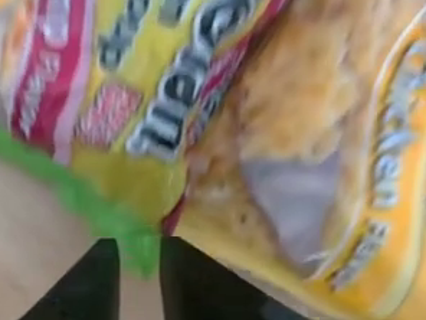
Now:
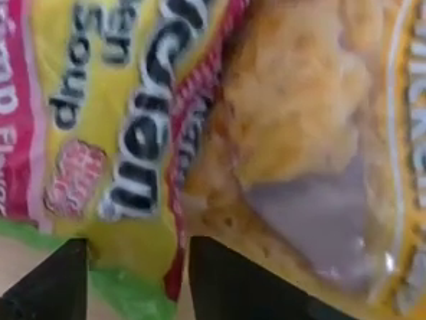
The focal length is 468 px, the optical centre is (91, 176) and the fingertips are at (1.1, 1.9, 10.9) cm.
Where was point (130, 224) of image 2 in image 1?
[151, 162]
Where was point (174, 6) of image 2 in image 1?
out of view
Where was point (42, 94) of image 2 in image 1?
[93, 34]
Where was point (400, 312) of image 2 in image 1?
[336, 289]
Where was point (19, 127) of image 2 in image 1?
[64, 57]
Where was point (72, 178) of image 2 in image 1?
[106, 112]
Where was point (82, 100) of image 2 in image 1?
[129, 47]
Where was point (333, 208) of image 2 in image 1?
[307, 191]
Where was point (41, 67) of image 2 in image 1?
[98, 10]
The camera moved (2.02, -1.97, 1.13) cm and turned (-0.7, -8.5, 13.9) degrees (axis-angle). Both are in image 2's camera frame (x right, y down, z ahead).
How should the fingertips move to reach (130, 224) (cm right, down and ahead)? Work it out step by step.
Match in image 1: (151, 162)
Lens distortion: small
With the camera's turn undone = (151, 162) rotated by (0.7, 8.5, -13.9) degrees = (217, 133)
Parallax in y = 133 − 224 = -91 px
Pixels from centre = 133 − 176 = -43 px
Depth = (focal length × move down − pixels from centre × move ahead) ÷ parallax = (468 × (-1.97) − (-43) × 1.13) ÷ (-91) = (-921.96 − (-48.59)) ÷ (-91) = -873.37 ÷ (-91) = 9.6 cm
Right of the camera = (x − centre x) × depth ÷ focal length = (130 − 91) × 9.6 ÷ 468 = 0.8 cm
Down from the camera = (y − centre y) × depth ÷ focal length = (224 − 176) × 9.6 ÷ 468 = 1.0 cm
Offset = (right, down, depth) − fingertips = (0.8, 1.0, 9.6) − (1.1, 1.9, 10.9) = (-0.3, -0.9, -1.3) cm
Between the fingers? maybe
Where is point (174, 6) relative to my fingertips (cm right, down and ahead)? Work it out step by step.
Match in image 1: out of view, so can't triangulate
Depth ≈ 9.5 cm
Right of the camera = (x − centre x) × depth ÷ focal length = (174 − 91) × 9.5 ÷ 468 = 1.7 cm
Down from the camera = (y − centre y) × depth ÷ focal length = (6 − 176) × 9.5 ÷ 468 = -3.5 cm
Offset = (right, down, depth) − fingertips = (1.7, -3.5, 9.5) − (1.1, 1.9, 10.9) = (0.6, -5.4, -1.4) cm
Between the fingers? no
